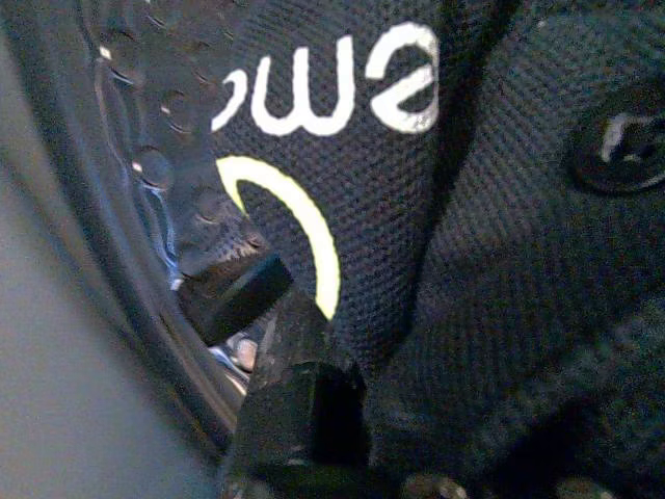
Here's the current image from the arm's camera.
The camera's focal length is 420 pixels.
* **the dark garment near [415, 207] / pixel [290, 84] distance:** 24 millimeters
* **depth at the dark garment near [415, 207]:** 54 millimeters
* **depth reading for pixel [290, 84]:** 58 millimeters
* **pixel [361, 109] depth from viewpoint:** 54 millimeters
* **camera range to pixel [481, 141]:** 56 millimeters
